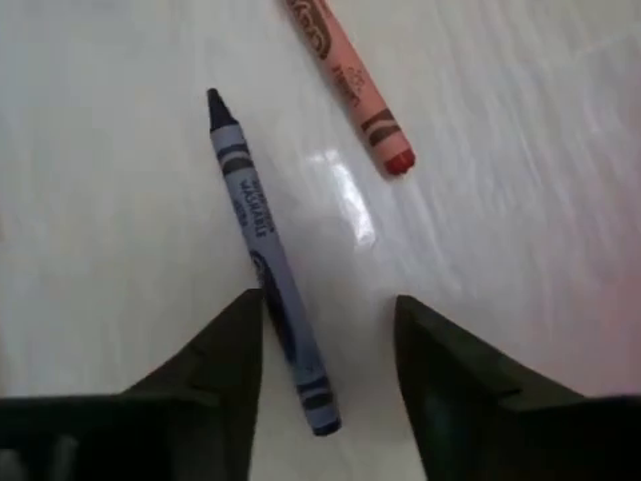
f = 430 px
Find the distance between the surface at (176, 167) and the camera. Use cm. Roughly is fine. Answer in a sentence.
The estimated depth of the surface at (176, 167) from the camera is 12 cm.
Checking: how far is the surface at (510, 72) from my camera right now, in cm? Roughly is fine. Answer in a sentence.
The surface at (510, 72) appears at a camera distance of 13 cm.
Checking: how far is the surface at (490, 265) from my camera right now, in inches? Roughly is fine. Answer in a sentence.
Seen from the camera, the surface at (490, 265) lies at a depth of 5 in.
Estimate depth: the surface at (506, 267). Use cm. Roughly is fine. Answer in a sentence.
The distance between the lens and the surface at (506, 267) is 13 cm.
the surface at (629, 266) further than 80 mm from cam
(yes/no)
Yes.
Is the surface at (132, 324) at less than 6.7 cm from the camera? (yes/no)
No.
